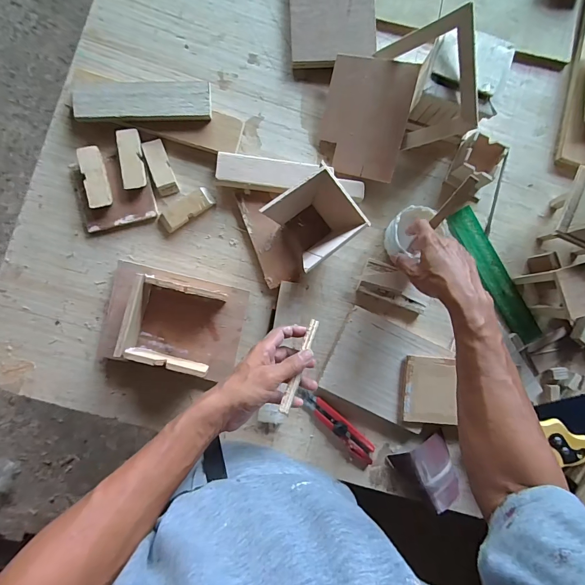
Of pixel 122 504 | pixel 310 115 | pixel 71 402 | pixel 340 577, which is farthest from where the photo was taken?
pixel 310 115

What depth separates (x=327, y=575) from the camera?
0.704 feet

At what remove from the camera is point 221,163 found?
1.772 feet

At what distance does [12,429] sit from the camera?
1277mm

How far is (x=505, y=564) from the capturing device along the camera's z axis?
0.280 metres

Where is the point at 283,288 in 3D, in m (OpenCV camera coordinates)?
(-0.015, -0.006, 0.549)

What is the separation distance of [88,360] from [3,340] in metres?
0.130

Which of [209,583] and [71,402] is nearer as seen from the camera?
[209,583]

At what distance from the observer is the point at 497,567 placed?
0.917 ft

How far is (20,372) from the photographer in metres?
0.533

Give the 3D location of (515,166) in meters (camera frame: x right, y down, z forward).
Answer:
(0.390, -0.220, 0.611)

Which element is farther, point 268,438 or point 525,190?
point 525,190

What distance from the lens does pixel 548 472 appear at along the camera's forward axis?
331mm

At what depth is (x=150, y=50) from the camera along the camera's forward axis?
1.877ft

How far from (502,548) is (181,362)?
41.5 cm

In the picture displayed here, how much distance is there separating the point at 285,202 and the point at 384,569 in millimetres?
460

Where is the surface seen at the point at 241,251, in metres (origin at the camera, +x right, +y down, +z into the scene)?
(-0.082, -0.066, 0.566)

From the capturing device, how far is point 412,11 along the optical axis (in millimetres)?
592

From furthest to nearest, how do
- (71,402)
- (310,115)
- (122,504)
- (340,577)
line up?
(310,115) → (71,402) → (122,504) → (340,577)

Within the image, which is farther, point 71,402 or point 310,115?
point 310,115

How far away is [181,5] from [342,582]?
77.8cm

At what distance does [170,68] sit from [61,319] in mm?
439

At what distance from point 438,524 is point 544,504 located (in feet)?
2.200
